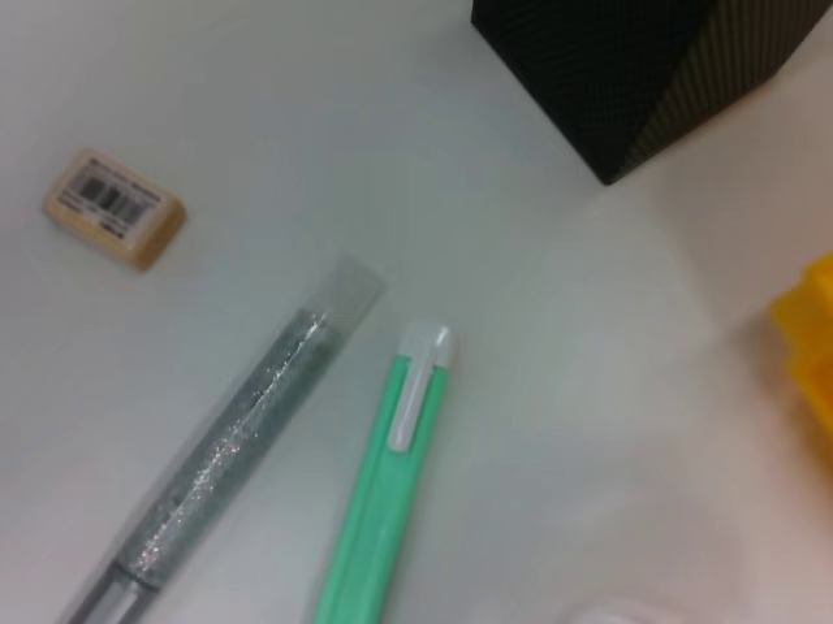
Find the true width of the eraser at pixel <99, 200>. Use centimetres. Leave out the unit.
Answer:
2.4
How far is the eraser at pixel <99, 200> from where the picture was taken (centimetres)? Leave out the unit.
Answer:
22.4
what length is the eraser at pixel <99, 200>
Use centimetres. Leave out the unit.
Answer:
3.4
